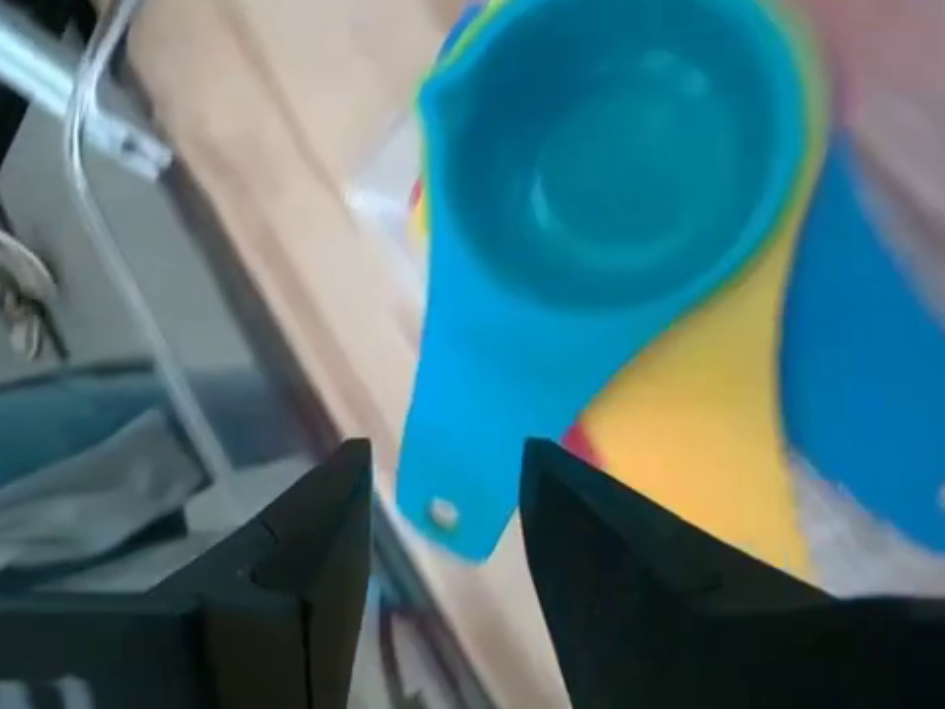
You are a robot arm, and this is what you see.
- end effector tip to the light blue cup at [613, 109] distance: 3.3 inches
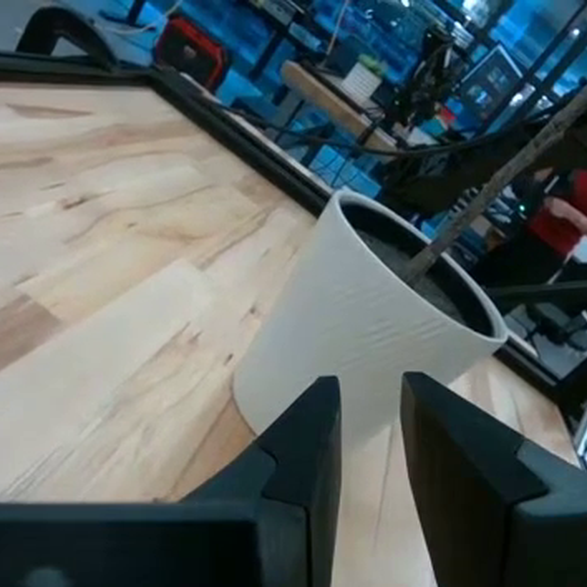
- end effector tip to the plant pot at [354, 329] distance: 6.7 inches
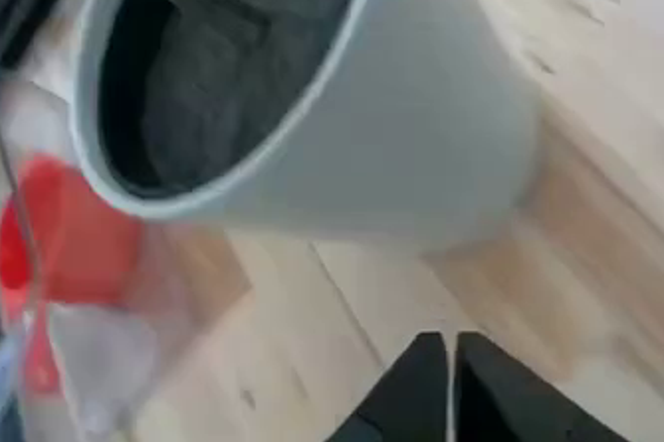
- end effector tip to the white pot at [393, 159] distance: 3.6 inches
